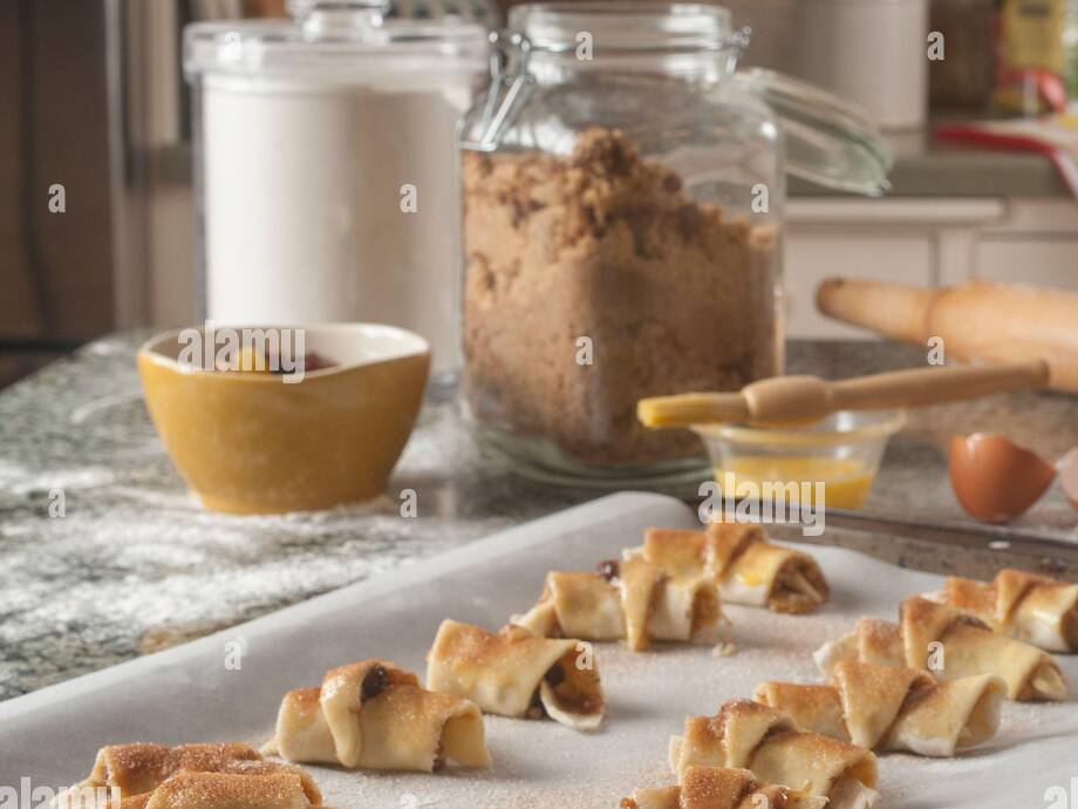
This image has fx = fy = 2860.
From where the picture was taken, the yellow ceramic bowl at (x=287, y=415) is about one hundred twenty-two centimetres away.
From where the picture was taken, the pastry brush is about one hundred twenty-six centimetres away.
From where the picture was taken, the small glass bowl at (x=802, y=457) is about one hundred twenty-five centimetres away.
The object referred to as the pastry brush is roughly eighteen centimetres long.
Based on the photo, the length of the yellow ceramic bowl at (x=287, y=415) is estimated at eleven centimetres.
